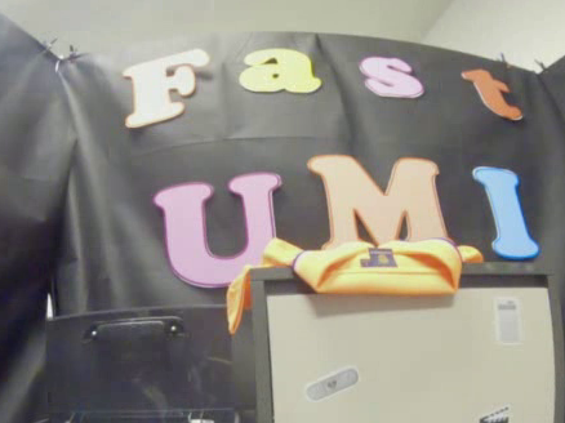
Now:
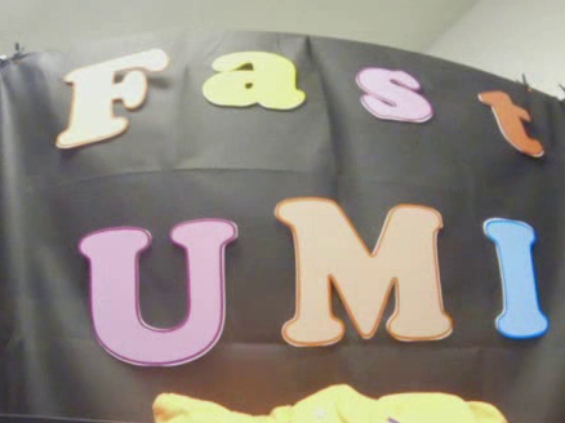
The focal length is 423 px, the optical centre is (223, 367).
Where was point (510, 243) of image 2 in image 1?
[497, 185]
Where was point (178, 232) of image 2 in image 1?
[235, 184]
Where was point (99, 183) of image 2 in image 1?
[167, 152]
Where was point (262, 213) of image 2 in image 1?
[298, 167]
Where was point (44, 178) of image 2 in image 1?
[117, 152]
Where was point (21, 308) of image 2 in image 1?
[107, 250]
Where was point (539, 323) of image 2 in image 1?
[530, 246]
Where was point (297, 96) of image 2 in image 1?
[314, 82]
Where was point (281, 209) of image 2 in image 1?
[312, 163]
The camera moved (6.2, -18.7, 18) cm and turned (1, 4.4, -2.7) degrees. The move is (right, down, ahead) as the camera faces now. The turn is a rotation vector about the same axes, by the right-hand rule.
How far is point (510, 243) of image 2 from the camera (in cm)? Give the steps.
Same point in image 1: (497, 185)
Lens distortion: too large to triangulate
Depth by eye ≈ 68.1 cm
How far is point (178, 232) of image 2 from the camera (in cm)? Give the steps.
Same point in image 1: (235, 184)
Lens distortion: too large to triangulate
Depth by eye ≈ 73.5 cm
